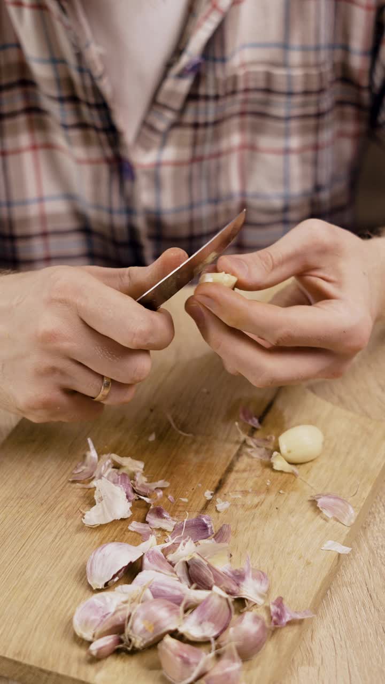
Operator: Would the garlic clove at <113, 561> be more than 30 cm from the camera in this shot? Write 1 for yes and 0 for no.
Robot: 1
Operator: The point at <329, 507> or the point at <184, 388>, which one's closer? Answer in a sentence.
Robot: The point at <329, 507> is closer.
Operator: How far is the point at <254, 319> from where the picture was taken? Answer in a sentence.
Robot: Its depth is about 44.4 cm.
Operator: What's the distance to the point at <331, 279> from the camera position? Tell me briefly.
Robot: Around 48.7 cm.
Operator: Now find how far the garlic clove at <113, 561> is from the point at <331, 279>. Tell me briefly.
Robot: Looks like 16.8 cm.
